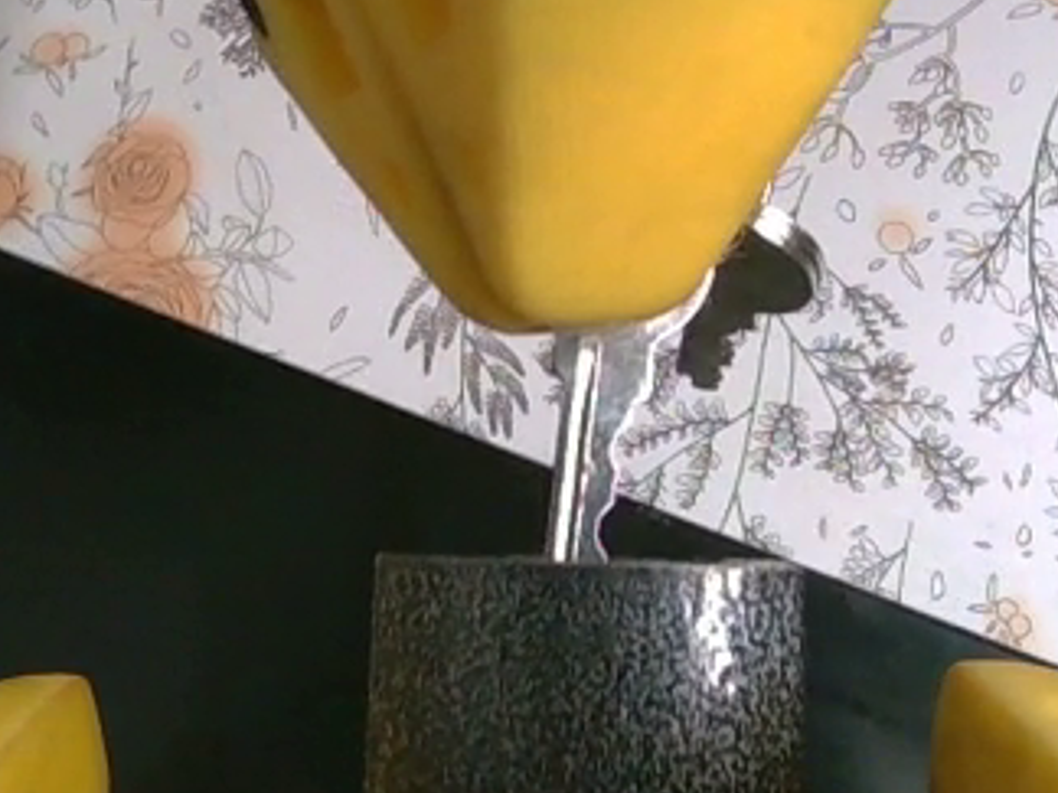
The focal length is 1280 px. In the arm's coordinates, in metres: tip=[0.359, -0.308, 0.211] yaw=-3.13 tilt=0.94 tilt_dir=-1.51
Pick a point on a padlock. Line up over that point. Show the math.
Padlock: at (579, 768)
Where the gripper would land: (522, 728)
Offset right in the picture ~ 0.004 m
Offset up in the picture ~ -0.003 m
Picture right, in the arm's axes = (cos(yaw), sin(yaw)) = (cos(-3.13), sin(-3.13)) = (-1.000, -0.012)
Picture up, in the arm's axes = (-sin(yaw), cos(yaw)) = (0.012, -1.000)
Move = offset right * picture right + offset up * picture up = 0.004 * (-1.000, -0.012) + (-0.003) * (0.012, -1.000) = (-0.004, 0.003) m
Goal = tip + move = (0.359, -0.308) + (-0.004, 0.003) = (0.355, -0.305) m
Distance to move = sqrt((-0.004)**2 + 0.003**2) = 0.005 m
Already lined up (within 0.02 m)? 0.005 < 0.02, so yes
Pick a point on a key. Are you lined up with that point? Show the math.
Key: at (586, 409)
Where the gripper would land: (522, 728)
Offset right in the picture ~ 0.005 m
Offset up in the picture ~ 0.023 m
Picture right, in the arm's axes = (cos(yaw), sin(yaw)) = (cos(-3.13), sin(-3.13)) = (-1.000, -0.012)
Picture up, in the arm's axes = (-sin(yaw), cos(yaw)) = (0.012, -1.000)
Move = offset right * picture right + offset up * picture up = 0.005 * (-1.000, -0.012) + 0.023 * (0.012, -1.000) = (-0.005, -0.023) m
Goal = tip + move = (0.359, -0.308) + (-0.005, -0.023) = (0.354, -0.331) m
Distance to move = sqrt((-0.005)**2 + (-0.023)**2) = 0.024 m
Lined up (within 0.02 m)? 0.024 >= 0.02, so no
